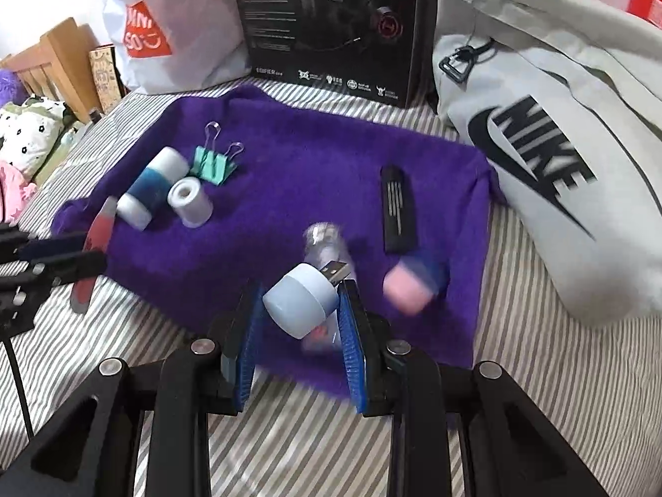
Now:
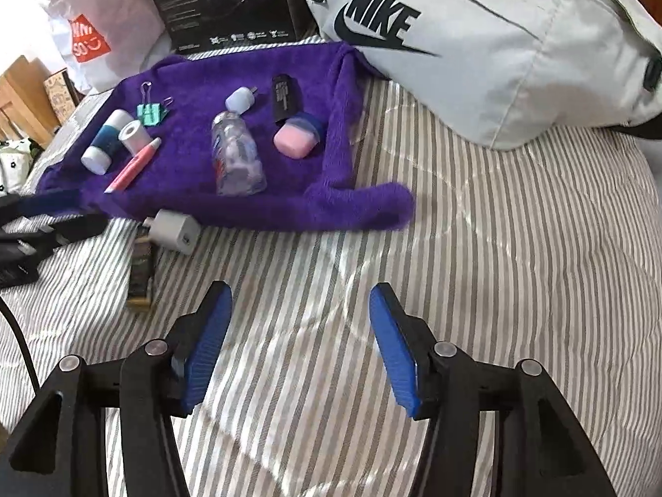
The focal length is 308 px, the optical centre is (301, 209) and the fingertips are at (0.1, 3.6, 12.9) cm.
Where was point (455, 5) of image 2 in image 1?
[630, 185]
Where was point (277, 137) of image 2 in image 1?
[387, 282]
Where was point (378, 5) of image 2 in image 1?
[544, 134]
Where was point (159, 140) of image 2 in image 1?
[220, 211]
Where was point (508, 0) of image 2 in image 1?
out of view
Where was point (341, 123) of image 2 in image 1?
[467, 282]
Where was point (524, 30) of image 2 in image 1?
out of view
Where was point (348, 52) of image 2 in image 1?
[485, 173]
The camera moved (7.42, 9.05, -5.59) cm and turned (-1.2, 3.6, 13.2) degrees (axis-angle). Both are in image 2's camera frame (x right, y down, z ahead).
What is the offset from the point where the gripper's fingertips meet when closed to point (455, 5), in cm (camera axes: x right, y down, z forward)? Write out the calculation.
Same point in image 1: (630, 185)
Lens distortion: too large to triangulate
Estimated depth: about 16.7 cm
Right of the camera: about 11.3 cm
Down from the camera: about -14.9 cm
Offset = (right, down, depth) - fingertips = (11.3, -14.9, 16.7) - (0.1, 3.6, 12.9) = (11.2, -18.5, 3.8) cm
Between the fingers? no
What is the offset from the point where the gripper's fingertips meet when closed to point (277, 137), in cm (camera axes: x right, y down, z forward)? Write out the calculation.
Same point in image 1: (387, 282)
Lens distortion: small
Without the rotation = (387, 282) rotated by (1.2, -3.6, -13.2) degrees = (380, 255)
Shift in y = 255 - 137 = 118 px
Pixels from centre = 255 - 209 = 46 px
Depth = (focal length * move down - pixels from centre * move ahead) / shift = (308 * 9.05 - 46 * (-5.59)) / 118 = (2787.4 - (-257.14)) / 118 = 3044.54 / 118 = 25.8 cm
Right of the camera: about -2.0 cm
Down from the camera: about -6.2 cm
Offset = (right, down, depth) - fingertips = (-2.0, -6.2, 25.8) - (0.1, 3.6, 12.9) = (-2.1, -9.8, 12.9) cm
Between the fingers? no
